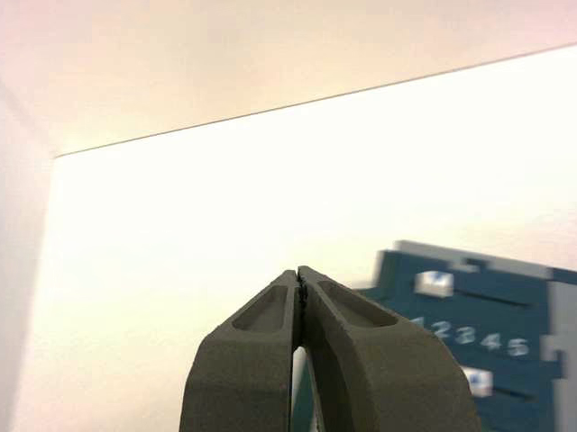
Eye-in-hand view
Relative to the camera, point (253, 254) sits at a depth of 38.4 cm.
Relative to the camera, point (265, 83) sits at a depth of 44.1 cm.
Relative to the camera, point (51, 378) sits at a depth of 34.3 cm.
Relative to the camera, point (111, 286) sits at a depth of 38.2 cm.
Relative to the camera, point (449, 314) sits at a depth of 25.1 cm.
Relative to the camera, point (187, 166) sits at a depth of 44.9 cm.
